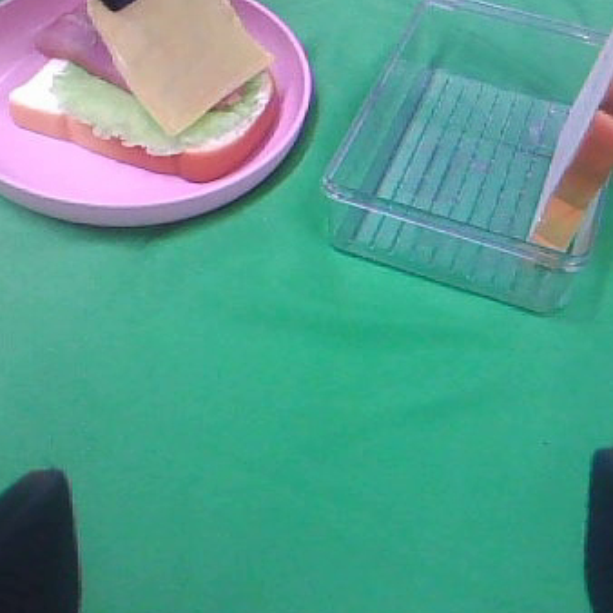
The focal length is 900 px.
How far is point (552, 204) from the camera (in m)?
0.442
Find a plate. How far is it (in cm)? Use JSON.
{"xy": [55, 178], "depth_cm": 48.8}
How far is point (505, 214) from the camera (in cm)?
49.1
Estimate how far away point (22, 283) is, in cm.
44.4
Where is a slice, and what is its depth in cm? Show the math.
Location: (62, 102)
Endpoints: (12, 115), (269, 128)
Span in the image = √((269 − 12)² + (128 − 115)²) = 257 px
True span ≈ 14.3 cm
Depth = focal length × true span ÷ span in the image = 900 × 14.3 ÷ 257 = 50.1 cm
